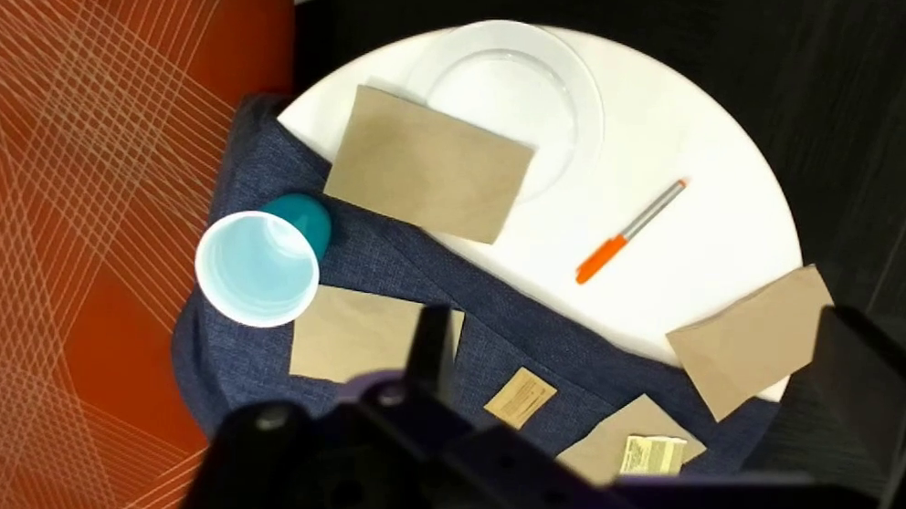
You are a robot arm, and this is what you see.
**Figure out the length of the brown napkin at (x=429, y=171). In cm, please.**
16.4 cm

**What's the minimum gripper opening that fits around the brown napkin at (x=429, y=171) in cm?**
10.4 cm

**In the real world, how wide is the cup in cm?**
11.5 cm

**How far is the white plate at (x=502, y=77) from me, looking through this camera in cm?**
58.5 cm

